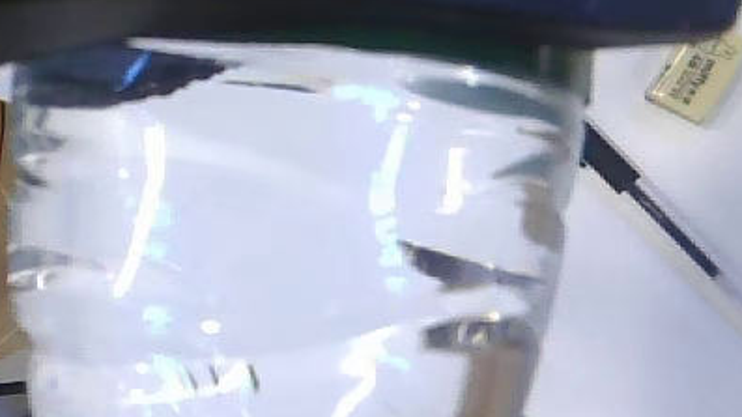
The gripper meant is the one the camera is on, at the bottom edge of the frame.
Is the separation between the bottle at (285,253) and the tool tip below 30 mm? no
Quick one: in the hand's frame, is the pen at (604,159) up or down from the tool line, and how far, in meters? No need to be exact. Move the gripper 0.05 m down.
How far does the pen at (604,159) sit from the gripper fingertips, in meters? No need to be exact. About 0.26 m.
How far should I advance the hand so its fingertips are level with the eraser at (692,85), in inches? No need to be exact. Roughly 9 in.
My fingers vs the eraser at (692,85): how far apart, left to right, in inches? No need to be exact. Approximately 6 in to the right.
